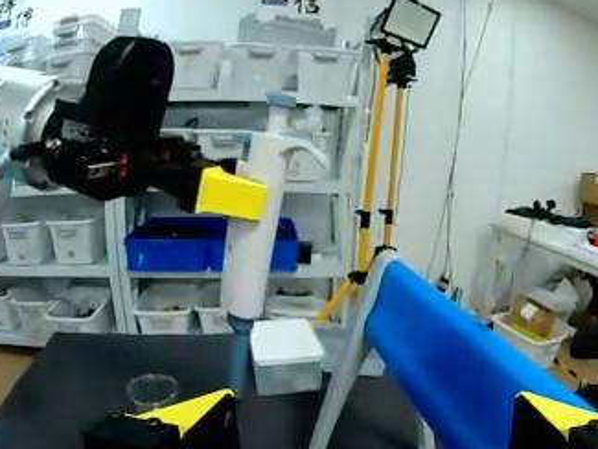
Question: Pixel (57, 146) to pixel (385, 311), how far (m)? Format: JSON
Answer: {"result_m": 0.29}

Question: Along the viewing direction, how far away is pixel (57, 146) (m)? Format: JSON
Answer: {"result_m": 0.25}

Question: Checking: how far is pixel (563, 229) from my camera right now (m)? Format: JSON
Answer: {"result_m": 1.78}

